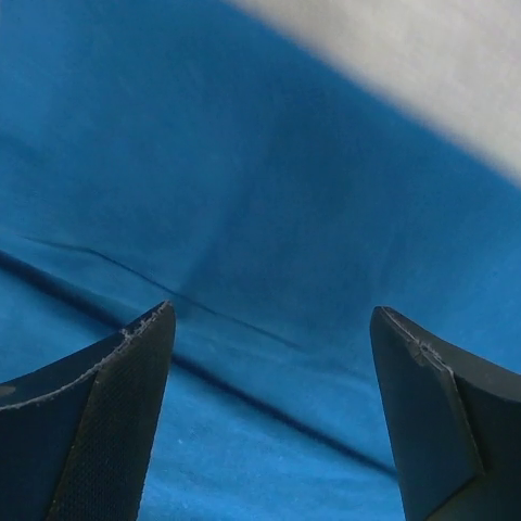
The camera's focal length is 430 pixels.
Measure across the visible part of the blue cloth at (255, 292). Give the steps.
Actual size ≈ 17.6 cm
Endpoints: (151, 463), (374, 100)
Size in the image = √((374 − 151)² + (463 − 100)²) = 426 px
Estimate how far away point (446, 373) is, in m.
0.087
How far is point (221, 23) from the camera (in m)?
0.136
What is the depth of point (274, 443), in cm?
18.8
